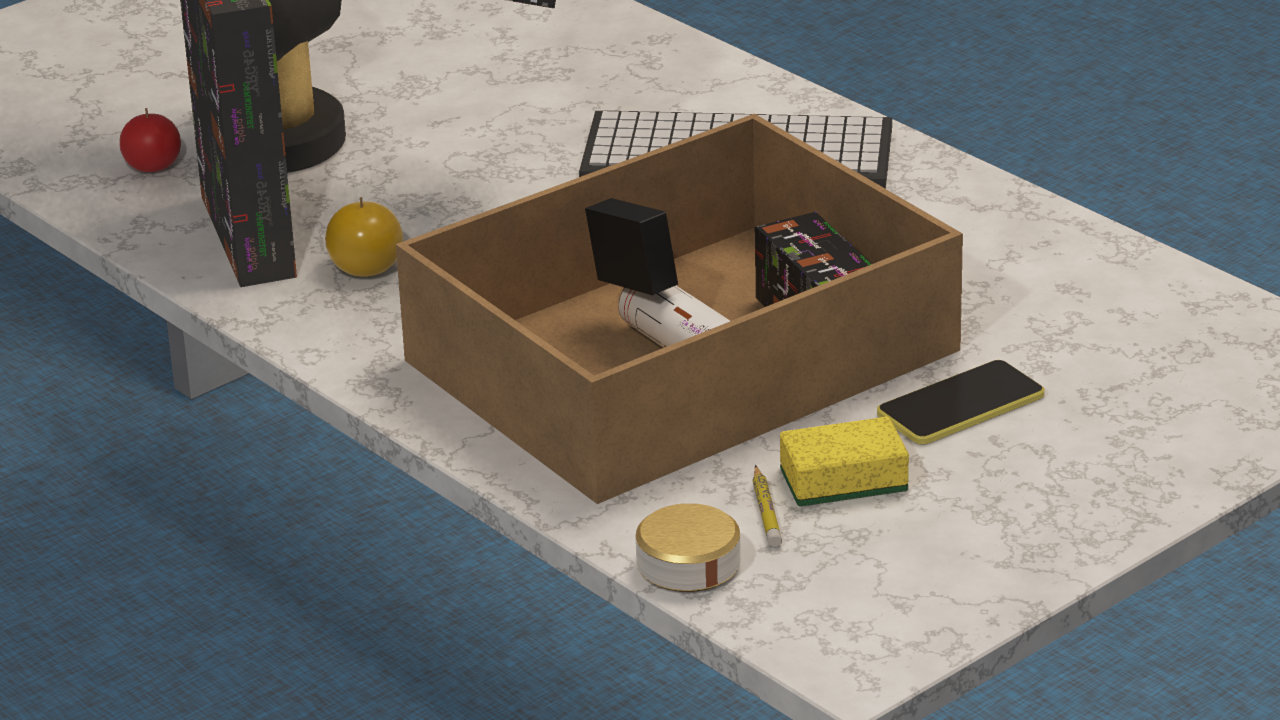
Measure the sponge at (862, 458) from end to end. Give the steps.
Actual size ≈ 10.7 cm
Endpoints: (781, 470), (907, 452)
Apparent size = sqrt((907 - 781)^2 + (470 - 452)^2) = 127 px
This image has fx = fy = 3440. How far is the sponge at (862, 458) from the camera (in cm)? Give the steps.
Depth = focal length * actual size / apparent size = 3440 * 10.7 / 127 = 289.8 cm
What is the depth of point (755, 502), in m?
2.88
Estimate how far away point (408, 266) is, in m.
3.03
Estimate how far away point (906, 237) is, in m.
3.08
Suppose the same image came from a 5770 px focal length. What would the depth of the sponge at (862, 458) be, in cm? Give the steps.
Depth = focal length * actual size / apparent size = 5770 * 10.7 / 127 = 486.1 cm
